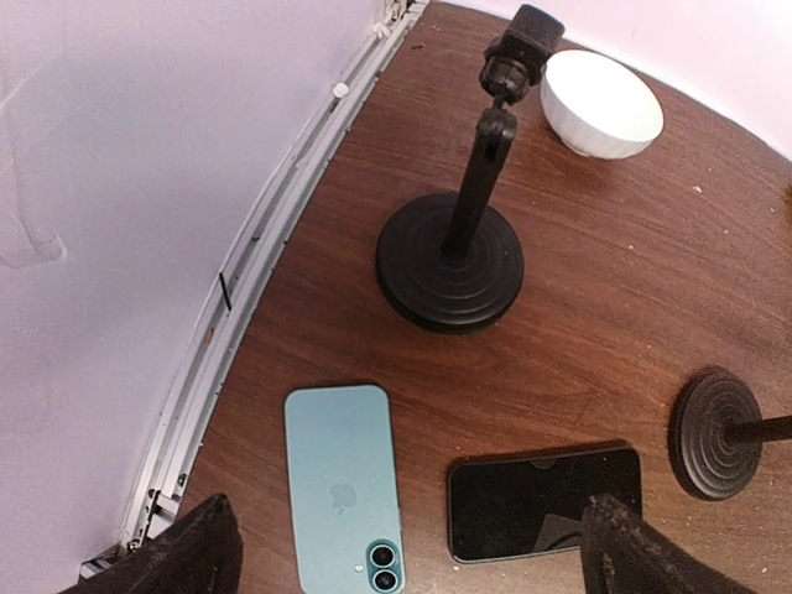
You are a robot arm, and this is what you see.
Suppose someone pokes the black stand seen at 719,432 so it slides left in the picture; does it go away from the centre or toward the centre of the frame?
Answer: toward the centre
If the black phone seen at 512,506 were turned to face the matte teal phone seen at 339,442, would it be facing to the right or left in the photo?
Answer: left
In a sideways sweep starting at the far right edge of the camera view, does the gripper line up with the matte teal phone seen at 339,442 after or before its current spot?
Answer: after
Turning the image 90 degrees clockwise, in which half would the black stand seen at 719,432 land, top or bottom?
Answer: bottom
